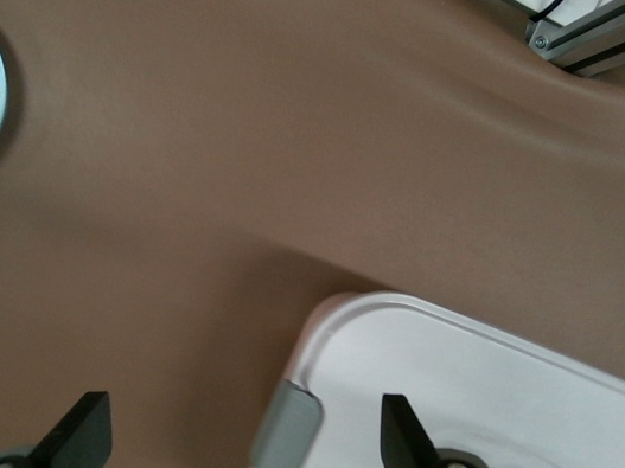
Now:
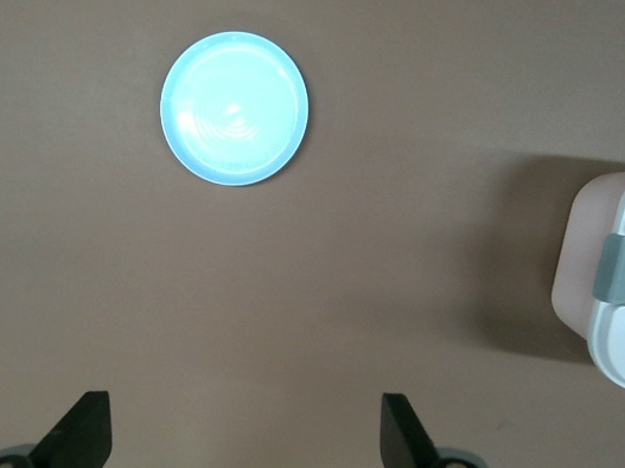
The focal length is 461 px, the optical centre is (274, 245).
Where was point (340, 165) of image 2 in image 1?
[42, 194]
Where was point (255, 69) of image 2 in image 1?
out of view
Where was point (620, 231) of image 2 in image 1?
[295, 378]
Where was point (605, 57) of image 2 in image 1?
[383, 157]
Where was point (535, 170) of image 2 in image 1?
[281, 265]
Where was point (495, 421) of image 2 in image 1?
out of view
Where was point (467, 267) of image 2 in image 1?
[176, 364]
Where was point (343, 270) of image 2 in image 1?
[16, 331]
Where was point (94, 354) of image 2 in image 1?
out of view
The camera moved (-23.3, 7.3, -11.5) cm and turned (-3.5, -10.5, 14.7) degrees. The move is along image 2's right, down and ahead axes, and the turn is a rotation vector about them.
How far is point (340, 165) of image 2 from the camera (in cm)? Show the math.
Match in image 1: (42, 194)
Lens distortion: small
With the camera's turn undone = (42, 194) rotated by (3.5, 10.5, -14.7) degrees = (130, 217)
Shift in x = 130 - 340 = -210 px
Pixels from centre = 130 - 274 = -144 px
Depth = (focal length * move right - pixels from centre * move ahead) / shift = (461 * (-23.3) - (-144) * (-11.5)) / (-210) = (-10741.3 - 1656) / (-210) = -12397.3 / (-210) = 59.0 cm
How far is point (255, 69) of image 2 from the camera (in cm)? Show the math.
Match in image 1: out of view, so can't triangulate
Depth by eye: about 56.9 cm
